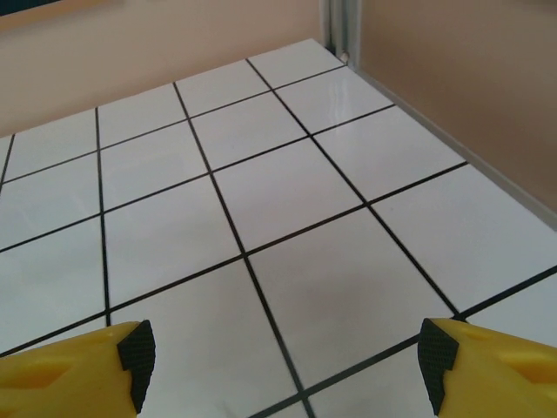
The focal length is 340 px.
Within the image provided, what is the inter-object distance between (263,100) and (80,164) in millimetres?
204

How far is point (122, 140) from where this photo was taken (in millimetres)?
371

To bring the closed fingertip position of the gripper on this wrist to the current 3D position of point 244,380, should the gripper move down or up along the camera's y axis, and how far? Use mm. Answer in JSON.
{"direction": "down", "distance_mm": 60}

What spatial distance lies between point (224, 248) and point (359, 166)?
133 millimetres

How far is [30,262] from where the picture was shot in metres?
0.273

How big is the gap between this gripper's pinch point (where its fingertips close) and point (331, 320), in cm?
12.4

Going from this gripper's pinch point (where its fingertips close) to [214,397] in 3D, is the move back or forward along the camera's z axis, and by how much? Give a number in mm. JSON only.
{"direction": "forward", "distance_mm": 96}

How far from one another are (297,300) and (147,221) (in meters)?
0.146

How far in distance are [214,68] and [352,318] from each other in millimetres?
384

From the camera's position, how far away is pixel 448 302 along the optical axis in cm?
20.5

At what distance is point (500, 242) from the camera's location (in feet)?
0.746

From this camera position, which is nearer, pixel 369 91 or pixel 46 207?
pixel 46 207

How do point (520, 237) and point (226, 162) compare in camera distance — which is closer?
point (520, 237)

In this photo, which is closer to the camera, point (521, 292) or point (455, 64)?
point (521, 292)

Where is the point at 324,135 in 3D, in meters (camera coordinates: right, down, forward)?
(0.044, -0.074, 0.328)

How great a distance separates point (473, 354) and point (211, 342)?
171 mm

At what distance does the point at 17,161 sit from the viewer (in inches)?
14.64

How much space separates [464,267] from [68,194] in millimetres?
339

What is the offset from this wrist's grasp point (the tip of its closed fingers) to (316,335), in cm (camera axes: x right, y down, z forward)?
(2.1, 3.9, 11.1)

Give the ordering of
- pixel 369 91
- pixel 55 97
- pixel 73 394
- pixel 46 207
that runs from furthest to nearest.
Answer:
pixel 55 97
pixel 369 91
pixel 46 207
pixel 73 394

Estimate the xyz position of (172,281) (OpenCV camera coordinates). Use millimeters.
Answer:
(-75, 49, 243)

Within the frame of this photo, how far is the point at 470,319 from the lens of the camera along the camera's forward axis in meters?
0.197

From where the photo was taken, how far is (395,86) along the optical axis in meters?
0.418

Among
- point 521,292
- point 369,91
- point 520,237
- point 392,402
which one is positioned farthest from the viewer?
point 369,91

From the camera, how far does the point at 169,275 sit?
9.73 inches

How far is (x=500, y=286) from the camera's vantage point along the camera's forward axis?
0.207 metres

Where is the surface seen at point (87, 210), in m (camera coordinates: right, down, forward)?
(-0.170, -0.002, 0.305)
